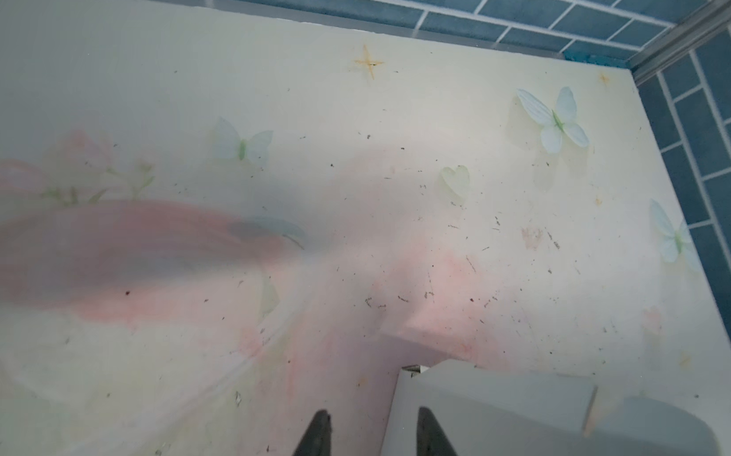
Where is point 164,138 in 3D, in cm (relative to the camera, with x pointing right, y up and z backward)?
(-14.4, 5.9, -22.2)

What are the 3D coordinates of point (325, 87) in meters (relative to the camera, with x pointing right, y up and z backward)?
(-0.036, 0.117, -0.280)

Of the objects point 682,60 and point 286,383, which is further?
point 682,60

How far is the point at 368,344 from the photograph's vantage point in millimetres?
228

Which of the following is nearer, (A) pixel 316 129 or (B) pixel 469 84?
(A) pixel 316 129

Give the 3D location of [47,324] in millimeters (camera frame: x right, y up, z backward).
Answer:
(-183, -52, -172)

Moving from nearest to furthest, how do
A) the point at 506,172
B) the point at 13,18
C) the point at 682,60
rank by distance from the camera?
the point at 13,18 → the point at 506,172 → the point at 682,60

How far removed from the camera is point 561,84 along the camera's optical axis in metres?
0.408

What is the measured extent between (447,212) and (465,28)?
0.785 feet

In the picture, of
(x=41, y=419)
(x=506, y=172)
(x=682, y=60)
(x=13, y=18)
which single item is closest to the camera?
(x=41, y=419)

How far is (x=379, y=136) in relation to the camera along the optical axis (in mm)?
286

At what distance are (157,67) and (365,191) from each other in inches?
7.01

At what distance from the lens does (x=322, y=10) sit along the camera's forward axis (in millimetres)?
322

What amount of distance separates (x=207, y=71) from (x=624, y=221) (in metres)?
0.492

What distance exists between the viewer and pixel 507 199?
0.320 metres

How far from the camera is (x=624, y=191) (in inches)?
15.64

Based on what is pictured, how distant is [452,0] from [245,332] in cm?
37.7

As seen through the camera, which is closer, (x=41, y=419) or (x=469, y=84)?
(x=41, y=419)

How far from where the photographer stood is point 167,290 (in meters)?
0.196

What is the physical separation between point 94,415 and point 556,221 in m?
0.423

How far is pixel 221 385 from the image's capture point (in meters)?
0.189

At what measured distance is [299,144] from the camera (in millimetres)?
256

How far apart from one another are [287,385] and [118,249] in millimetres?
138
